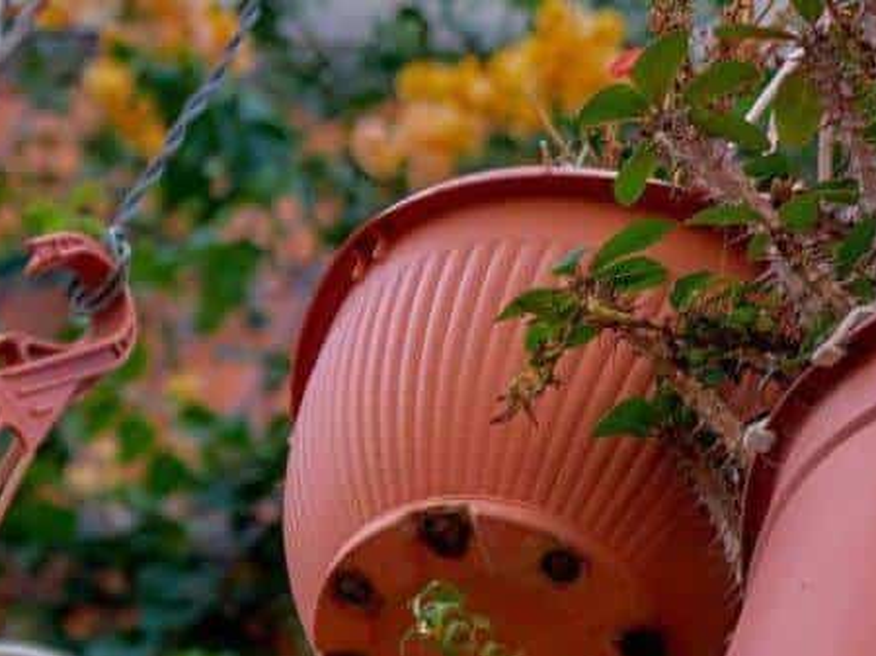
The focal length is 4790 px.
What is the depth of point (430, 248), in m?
1.84
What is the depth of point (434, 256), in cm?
183.3
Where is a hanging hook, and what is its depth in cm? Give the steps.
Position in the image: (61, 366)
Endpoints: (12, 430), (108, 248)
Size in pixels = sqrt((108 - 12)^2 + (430 - 248)^2) = 206 px
Physical size ≈ 7.8 cm
Depth = focal length * physical size / size in pixels = 4790 * 7.8 / 206 = 181.4 cm
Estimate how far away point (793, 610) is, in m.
1.51
